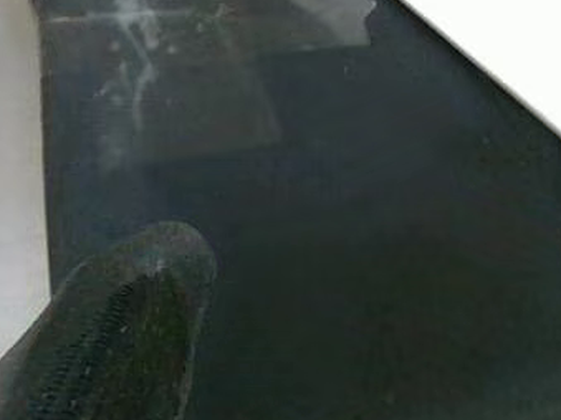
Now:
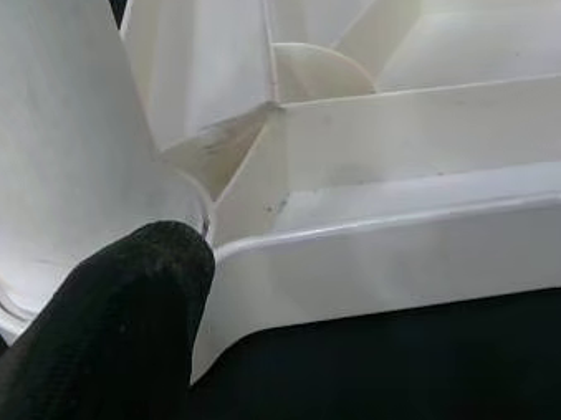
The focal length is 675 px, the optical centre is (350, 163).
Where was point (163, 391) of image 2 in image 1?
on the gripper
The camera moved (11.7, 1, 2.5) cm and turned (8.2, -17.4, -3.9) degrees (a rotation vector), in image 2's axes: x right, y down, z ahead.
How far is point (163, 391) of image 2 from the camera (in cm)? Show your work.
Match in image 1: it moves with the camera, so can't triangulate
Estimated depth ≈ 7.8 cm
